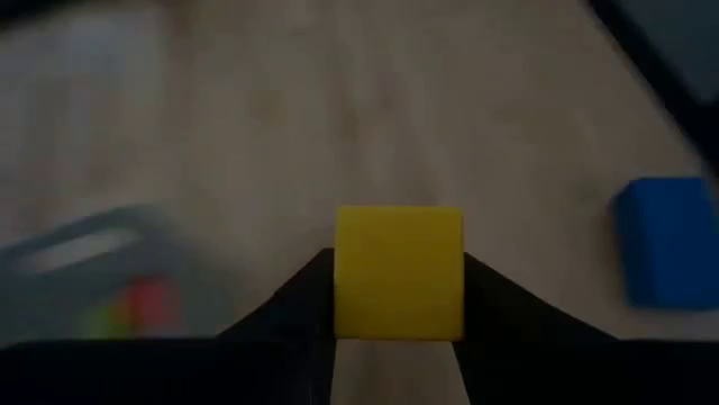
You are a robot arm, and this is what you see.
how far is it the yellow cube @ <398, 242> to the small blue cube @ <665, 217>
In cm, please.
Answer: 16.2
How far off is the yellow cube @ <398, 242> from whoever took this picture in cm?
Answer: 8.1
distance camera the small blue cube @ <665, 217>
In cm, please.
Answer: 17.0
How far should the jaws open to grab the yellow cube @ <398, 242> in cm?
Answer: 2.8
